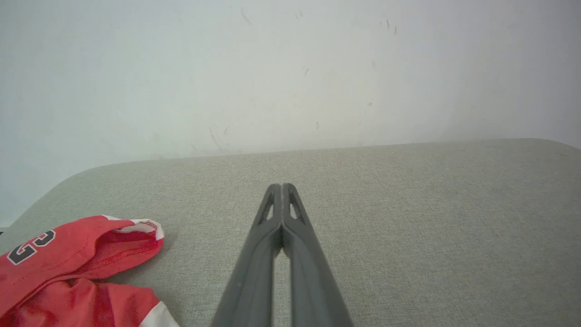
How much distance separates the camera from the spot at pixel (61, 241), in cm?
19.7
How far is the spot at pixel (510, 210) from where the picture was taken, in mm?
267
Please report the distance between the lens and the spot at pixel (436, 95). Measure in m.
0.528
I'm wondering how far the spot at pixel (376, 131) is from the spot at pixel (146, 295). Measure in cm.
55.4
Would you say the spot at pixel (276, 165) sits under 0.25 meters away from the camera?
no
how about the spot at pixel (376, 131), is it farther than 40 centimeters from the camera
yes
